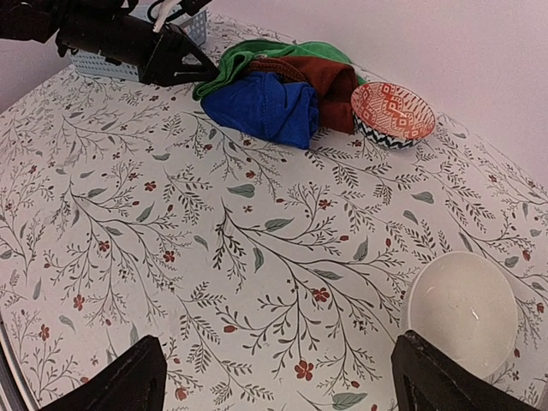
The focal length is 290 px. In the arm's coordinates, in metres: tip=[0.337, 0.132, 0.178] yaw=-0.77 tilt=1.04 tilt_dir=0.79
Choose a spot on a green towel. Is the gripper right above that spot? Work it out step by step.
Green towel: pixel (236, 57)
Where the gripper would land: (277, 368)
Gap right in the image ≈ -0.045 m
Gap up in the image ≈ 0.354 m
Image right, in the arm's axes = (cos(yaw), sin(yaw)) = (cos(-0.77), sin(-0.77)) = (0.718, -0.696)
Image up, in the arm's axes = (-sin(yaw), cos(yaw)) = (0.696, 0.718)
Move = gap right × image right + gap up × image up = -0.045 × (0.718, -0.696) + 0.354 × (0.696, 0.718) = (0.214, 0.285) m
New position = tip + move = (0.337, 0.132) + (0.214, 0.285) = (0.551, 0.417) m
Length of the move = √(0.214² + 0.285²) = 0.356 m
Lined up (within 0.02 m)? 0.356 ≥ 0.02, so no
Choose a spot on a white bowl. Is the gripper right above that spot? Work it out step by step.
White bowl: pixel (459, 303)
Where the gripper would land: (277, 368)
Gap right in the image ≈ 0.182 m
Gap up in the image ≈ 0.040 m
Image right, in the arm's axes = (cos(yaw), sin(yaw)) = (cos(-0.77), sin(-0.77)) = (0.718, -0.696)
Image up, in the arm's axes = (-sin(yaw), cos(yaw)) = (0.696, 0.718)
Move = gap right × image right + gap up × image up = 0.182 × (0.718, -0.696) + 0.040 × (0.696, 0.718) = (0.159, -0.098) m
New position = tip + move = (0.337, 0.132) + (0.159, -0.098) = (0.496, 0.034) m
Length of the move = √(0.159² + (-0.098)²) = 0.187 m
Lined up (within 0.02 m)? 0.187 ≥ 0.02, so no
